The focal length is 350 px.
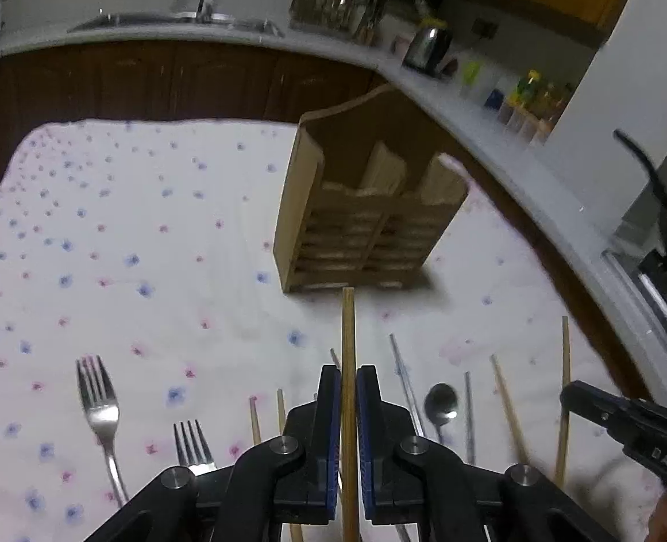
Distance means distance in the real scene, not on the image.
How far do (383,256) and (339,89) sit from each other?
111.4 cm

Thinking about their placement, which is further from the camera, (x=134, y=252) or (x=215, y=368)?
(x=134, y=252)

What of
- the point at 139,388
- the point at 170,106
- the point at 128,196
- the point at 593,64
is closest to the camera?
the point at 139,388

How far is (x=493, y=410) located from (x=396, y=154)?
0.906ft

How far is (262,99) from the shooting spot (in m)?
1.173

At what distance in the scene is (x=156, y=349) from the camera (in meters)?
0.268

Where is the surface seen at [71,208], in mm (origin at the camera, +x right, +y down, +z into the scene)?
(-316, -78, 339)

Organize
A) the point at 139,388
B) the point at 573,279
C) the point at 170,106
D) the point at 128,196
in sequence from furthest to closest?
the point at 170,106 > the point at 573,279 > the point at 128,196 > the point at 139,388

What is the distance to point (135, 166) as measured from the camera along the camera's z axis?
0.419 m

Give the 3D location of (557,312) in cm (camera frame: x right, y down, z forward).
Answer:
(35.0, 6.2, 47.5)

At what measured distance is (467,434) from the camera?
0.295m

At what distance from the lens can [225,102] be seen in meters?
1.138

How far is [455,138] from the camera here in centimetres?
79.5

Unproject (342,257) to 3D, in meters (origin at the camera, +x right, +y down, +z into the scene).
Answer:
(0.008, -0.012, 0.319)

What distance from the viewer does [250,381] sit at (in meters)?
0.276

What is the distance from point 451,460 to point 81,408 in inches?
10.62

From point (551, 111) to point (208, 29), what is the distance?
125.4 centimetres

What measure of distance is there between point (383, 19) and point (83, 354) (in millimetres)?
1911

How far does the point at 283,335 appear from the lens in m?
0.318

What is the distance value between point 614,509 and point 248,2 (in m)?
1.984

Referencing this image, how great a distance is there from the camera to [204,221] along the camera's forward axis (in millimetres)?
387

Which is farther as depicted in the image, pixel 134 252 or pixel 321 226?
pixel 134 252

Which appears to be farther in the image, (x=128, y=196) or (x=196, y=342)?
(x=128, y=196)
